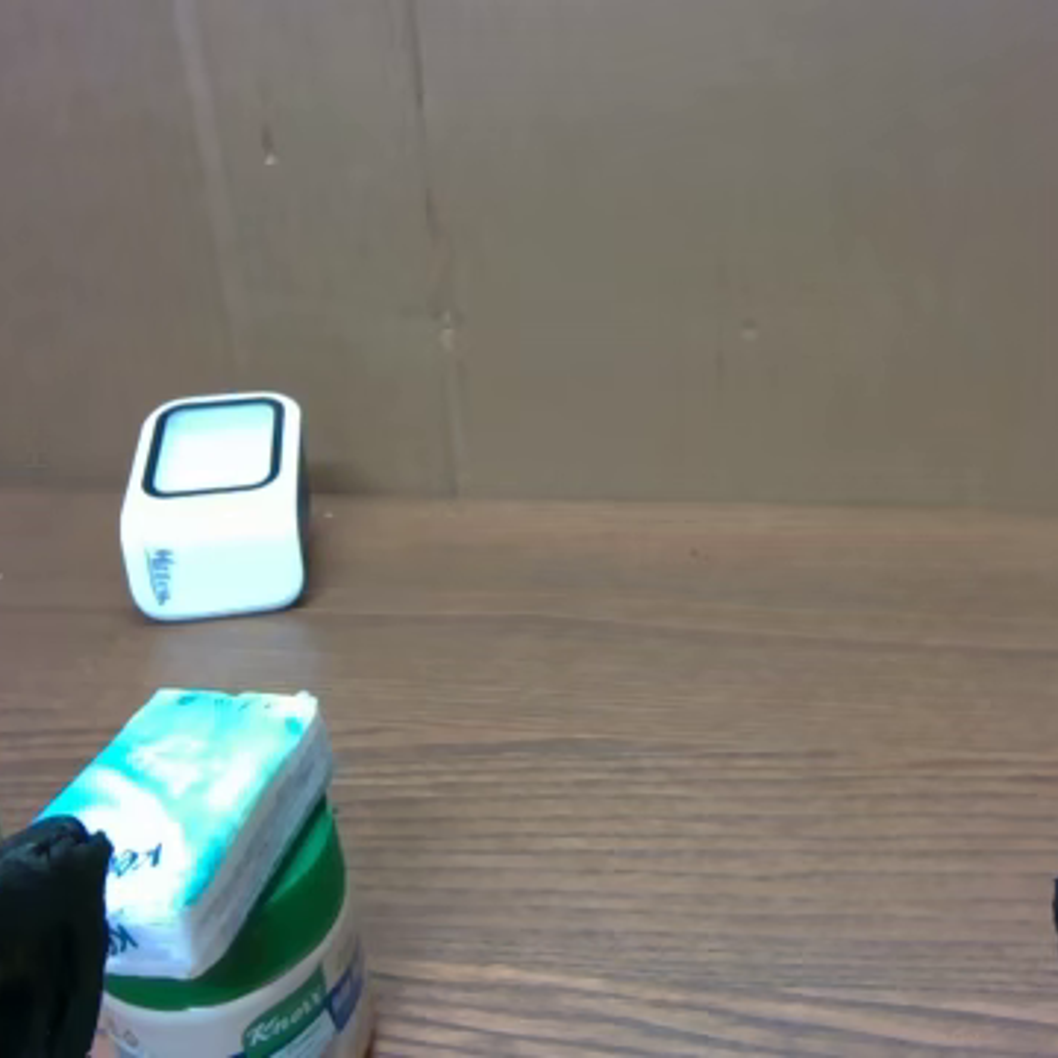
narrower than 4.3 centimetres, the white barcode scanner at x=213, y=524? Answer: nope
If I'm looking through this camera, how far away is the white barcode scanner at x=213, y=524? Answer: 49.1 centimetres
